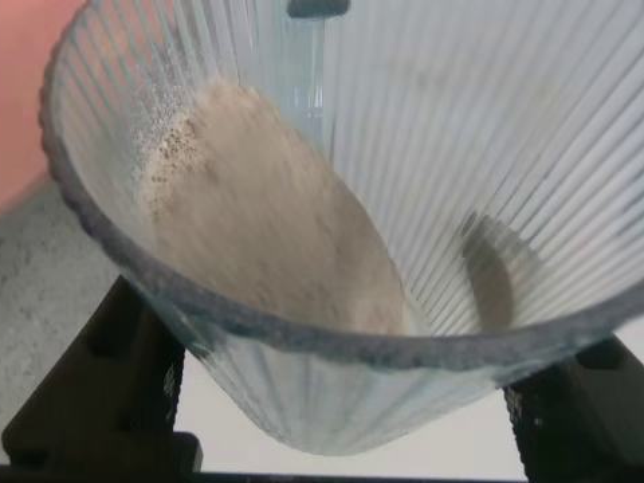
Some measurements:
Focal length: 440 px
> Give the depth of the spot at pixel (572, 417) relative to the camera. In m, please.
0.076 metres
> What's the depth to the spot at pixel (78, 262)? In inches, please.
8.6 inches
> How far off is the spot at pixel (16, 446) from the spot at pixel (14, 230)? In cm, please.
14.2 centimetres
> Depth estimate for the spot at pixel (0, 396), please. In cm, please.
19.1 centimetres
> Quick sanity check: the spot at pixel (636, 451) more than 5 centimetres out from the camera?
yes
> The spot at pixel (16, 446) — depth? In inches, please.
2.3 inches
